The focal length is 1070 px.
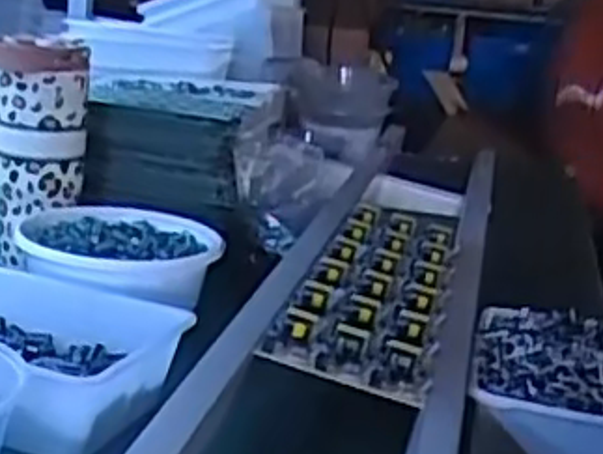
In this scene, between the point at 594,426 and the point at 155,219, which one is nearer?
the point at 594,426

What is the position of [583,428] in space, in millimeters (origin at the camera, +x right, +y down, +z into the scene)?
(174, 126, 689)

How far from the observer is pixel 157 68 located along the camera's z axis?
129.0cm

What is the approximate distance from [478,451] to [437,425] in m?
0.076

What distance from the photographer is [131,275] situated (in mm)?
778

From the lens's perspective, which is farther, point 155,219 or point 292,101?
point 292,101

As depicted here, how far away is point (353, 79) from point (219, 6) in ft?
0.845

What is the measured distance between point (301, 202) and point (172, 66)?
278 mm

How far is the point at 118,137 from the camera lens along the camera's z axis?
104.9 cm

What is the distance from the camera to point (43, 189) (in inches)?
37.44

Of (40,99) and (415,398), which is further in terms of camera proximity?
(40,99)

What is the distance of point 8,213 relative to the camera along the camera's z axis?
3.175 feet

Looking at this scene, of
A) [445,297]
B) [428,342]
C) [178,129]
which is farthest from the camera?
[178,129]

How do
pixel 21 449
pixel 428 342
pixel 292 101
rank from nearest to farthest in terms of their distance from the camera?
1. pixel 21 449
2. pixel 428 342
3. pixel 292 101

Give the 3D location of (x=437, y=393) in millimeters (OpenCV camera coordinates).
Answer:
(83, 103, 674)

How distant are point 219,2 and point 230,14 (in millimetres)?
28

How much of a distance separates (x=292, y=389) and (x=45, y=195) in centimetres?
40.5

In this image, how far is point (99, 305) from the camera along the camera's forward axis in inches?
29.78

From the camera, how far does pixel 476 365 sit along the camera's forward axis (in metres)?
0.744

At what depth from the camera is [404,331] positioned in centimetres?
73.2

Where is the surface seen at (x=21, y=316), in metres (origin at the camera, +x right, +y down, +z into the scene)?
(-0.203, 0.064, 0.760)

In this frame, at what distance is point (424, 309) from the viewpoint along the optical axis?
2.613 feet

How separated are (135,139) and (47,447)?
0.463m
